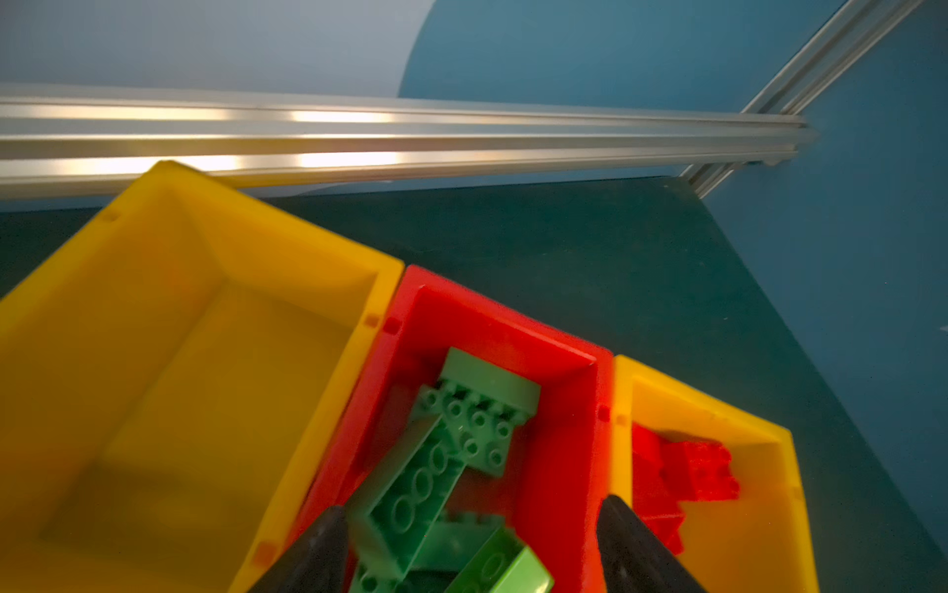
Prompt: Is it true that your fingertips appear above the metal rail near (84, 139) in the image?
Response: no

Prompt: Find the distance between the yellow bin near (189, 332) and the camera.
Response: 7.4 in

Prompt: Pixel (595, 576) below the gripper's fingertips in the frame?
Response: yes

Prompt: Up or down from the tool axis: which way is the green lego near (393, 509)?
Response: down

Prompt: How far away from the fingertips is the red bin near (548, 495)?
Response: 3.9 in

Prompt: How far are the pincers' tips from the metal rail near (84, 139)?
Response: 8.8 in

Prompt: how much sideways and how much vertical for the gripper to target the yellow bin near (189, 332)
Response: 6.1 in to the left, then 0.0 in up

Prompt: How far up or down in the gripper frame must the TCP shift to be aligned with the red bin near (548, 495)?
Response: 2.6 in down

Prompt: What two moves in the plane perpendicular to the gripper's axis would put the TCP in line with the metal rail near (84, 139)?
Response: 6.8 in to the left, then 3.6 in up

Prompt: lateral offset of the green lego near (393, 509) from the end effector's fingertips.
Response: 1.1 in to the left

